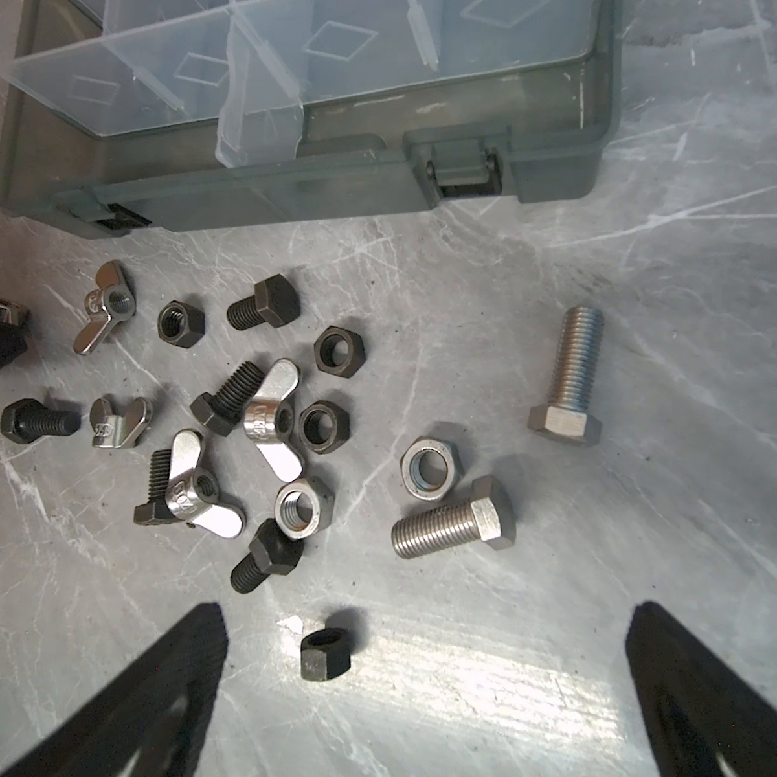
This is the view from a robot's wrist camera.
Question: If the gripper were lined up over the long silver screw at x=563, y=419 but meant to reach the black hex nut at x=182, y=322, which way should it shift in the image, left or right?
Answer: left

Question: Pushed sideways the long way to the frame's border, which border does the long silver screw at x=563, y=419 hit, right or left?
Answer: left

